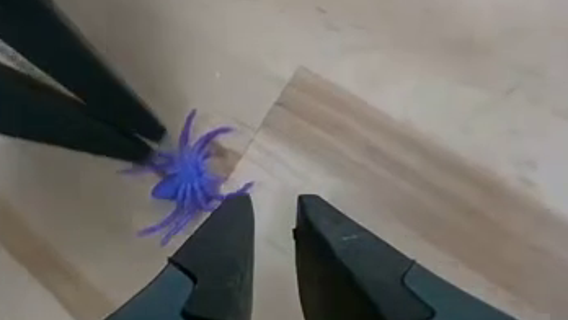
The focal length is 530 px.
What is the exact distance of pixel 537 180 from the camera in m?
0.11

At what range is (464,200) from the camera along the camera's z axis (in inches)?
4.57

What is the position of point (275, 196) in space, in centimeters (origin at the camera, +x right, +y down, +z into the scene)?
(-0.3, 0.9, 12.7)

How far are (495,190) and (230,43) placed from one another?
71mm

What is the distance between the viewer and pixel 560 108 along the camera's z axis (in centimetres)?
11.4

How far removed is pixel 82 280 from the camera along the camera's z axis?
5.41 inches

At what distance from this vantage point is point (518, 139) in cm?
11.5

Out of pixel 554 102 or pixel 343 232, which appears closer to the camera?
pixel 343 232

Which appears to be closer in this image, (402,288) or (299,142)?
(402,288)

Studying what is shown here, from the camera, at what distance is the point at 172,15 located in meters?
0.14

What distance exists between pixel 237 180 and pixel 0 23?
63mm

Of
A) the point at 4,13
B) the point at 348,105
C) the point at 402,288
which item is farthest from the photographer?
the point at 348,105

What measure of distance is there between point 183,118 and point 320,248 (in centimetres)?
6.3

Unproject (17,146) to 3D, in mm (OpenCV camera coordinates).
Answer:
(-78, -4, 149)

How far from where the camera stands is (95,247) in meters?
0.14

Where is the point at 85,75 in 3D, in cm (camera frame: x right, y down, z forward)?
(-4.4, -1.8, 11.2)

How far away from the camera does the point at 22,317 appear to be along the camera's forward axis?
0.14 m

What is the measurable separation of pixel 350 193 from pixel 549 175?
0.04 m

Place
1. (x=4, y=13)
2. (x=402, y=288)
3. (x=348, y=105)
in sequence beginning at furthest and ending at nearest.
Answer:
1. (x=348, y=105)
2. (x=4, y=13)
3. (x=402, y=288)

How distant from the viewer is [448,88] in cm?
12.0

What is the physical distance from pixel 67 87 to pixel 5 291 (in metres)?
0.07

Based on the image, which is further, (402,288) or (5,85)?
(5,85)
